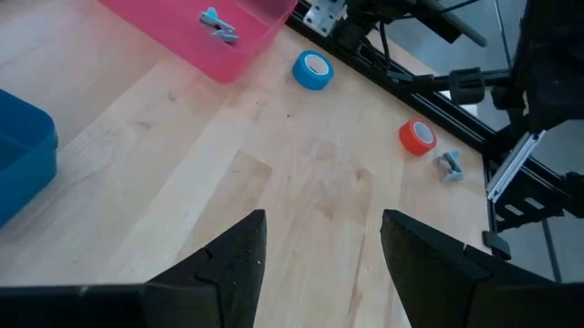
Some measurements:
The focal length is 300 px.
Query: If someone at the camera is told to take the rightmost of the two, which do they pick, the blue tape seen at column 313, row 70 or the red tape seen at column 417, row 137?
Result: the red tape
Query: If you stood behind the lens, would the blue tape seen at column 313, row 70 be on your right compared to the red tape seen at column 417, row 137?
Result: no
